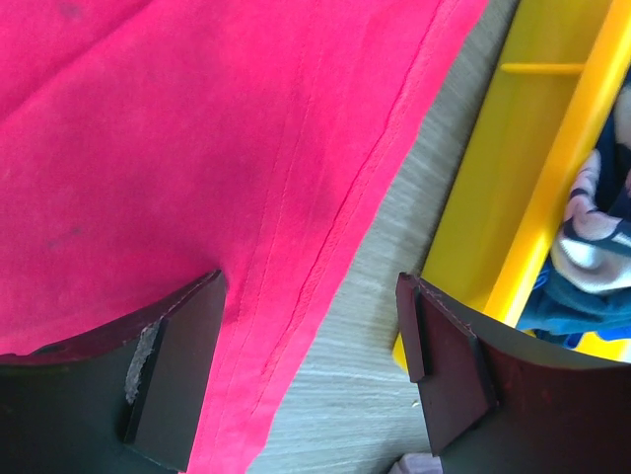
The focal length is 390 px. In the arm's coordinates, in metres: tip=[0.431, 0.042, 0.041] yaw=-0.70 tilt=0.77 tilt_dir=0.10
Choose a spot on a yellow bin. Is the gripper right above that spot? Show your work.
Yellow bin: at (566, 53)
Where the gripper would land: (281, 263)
Offset right in the image: about 0.120 m
Offset up in the image: about 0.087 m
Image right, in the arm's axes = (cos(yaw), sin(yaw)) = (cos(-0.70), sin(-0.70)) = (0.765, -0.644)
Image up, in the arm's axes = (-sin(yaw), cos(yaw)) = (0.644, 0.765)
Move = offset right * image right + offset up * image up = 0.120 * (0.765, -0.644) + 0.087 * (0.644, 0.765) = (0.148, -0.011) m
New position = tip + move = (0.431, 0.042) + (0.148, -0.011) = (0.579, 0.031) m
Length of the move = sqrt(0.148^2 + (-0.011)^2) = 0.148 m
Lined up (within 0.02 m)? 0.148 >= 0.02, so no
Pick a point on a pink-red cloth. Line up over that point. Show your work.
Pink-red cloth: at (184, 138)
Where the gripper would land: (281, 263)
Offset right in the image: about -0.037 m
Offset up in the image: about 0.055 m
Image right, in the arm's axes = (cos(yaw), sin(yaw)) = (cos(-0.70), sin(-0.70)) = (0.765, -0.644)
Image up, in the arm's axes = (-sin(yaw), cos(yaw)) = (0.644, 0.765)
Move = offset right * image right + offset up * image up = -0.037 * (0.765, -0.644) + 0.055 * (0.644, 0.765) = (0.007, 0.066) m
New position = tip + move = (0.431, 0.042) + (0.007, 0.066) = (0.438, 0.108) m
Length of the move = sqrt(0.007^2 + 0.066^2) = 0.066 m
Already lined up (within 0.02 m)? 0.066 >= 0.02, so no
